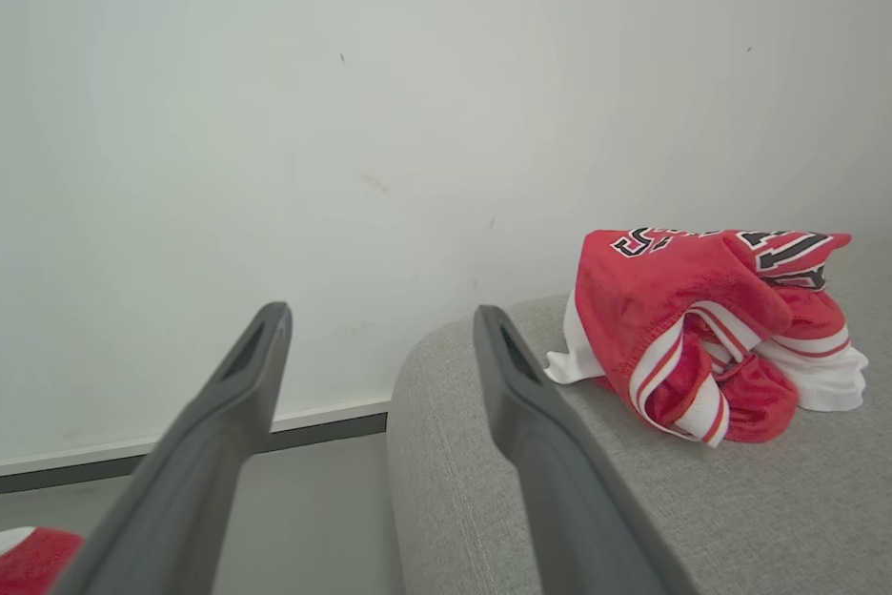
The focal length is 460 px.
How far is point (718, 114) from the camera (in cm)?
63.3
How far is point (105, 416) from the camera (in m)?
0.743
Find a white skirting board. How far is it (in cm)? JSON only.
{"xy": [83, 455], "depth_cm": 76.1}
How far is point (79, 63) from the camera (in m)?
0.539
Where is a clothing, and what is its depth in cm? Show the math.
Position in the image: (706, 329)
Edge pixels: (704, 441), (708, 233)
Apparent size = √((708 − 704)² + (441 − 233)²) = 208 px
Actual size ≈ 11.0 cm
Depth = focal length × actual size ÷ apparent size = 460 × 11.0 ÷ 208 = 24.3 cm
